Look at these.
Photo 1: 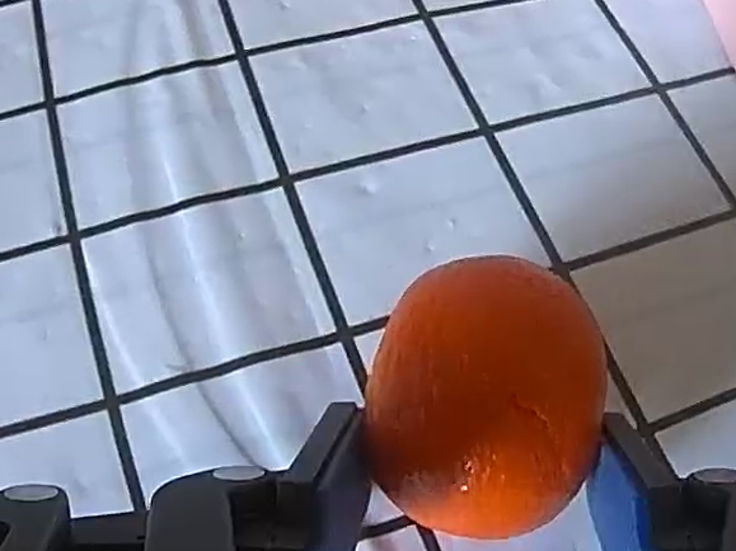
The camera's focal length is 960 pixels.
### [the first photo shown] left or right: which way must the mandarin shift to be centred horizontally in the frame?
left

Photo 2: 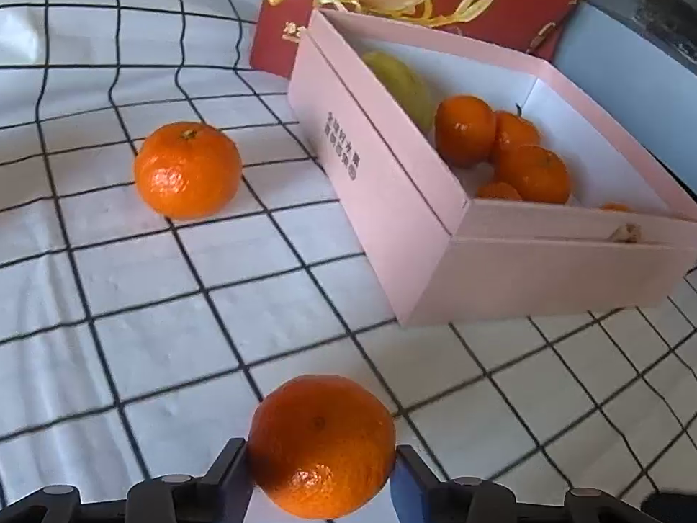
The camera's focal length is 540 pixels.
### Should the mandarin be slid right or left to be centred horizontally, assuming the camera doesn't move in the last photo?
right

